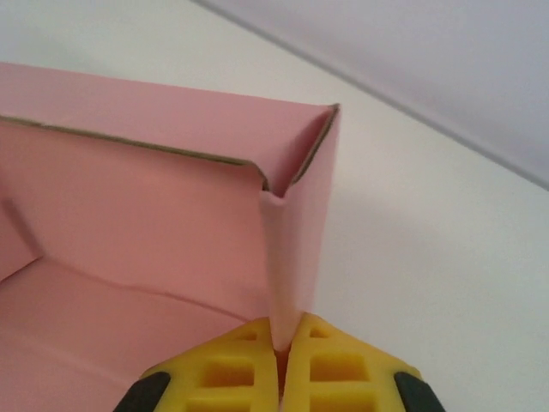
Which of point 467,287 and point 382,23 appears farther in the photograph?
point 382,23

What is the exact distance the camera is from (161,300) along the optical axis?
0.680 ft

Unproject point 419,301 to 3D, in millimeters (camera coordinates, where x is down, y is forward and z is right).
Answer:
(82, 285, 123)

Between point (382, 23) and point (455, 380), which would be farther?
point (382, 23)

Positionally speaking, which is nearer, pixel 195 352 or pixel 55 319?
pixel 195 352

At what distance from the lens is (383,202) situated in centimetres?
33.7

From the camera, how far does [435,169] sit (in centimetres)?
38.4

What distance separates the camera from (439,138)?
41.7 cm

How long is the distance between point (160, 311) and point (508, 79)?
44.8 centimetres

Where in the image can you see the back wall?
(129, 223)

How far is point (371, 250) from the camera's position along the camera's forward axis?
30.3cm

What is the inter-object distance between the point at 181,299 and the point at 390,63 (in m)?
0.399

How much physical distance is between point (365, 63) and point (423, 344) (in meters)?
0.356

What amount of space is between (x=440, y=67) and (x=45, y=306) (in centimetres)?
47.0

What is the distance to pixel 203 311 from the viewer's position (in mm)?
205

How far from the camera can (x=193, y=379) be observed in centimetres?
6.3

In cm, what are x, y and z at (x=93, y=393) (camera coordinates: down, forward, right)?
(10.3, 18.1, -9.9)

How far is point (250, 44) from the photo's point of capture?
1.408 feet
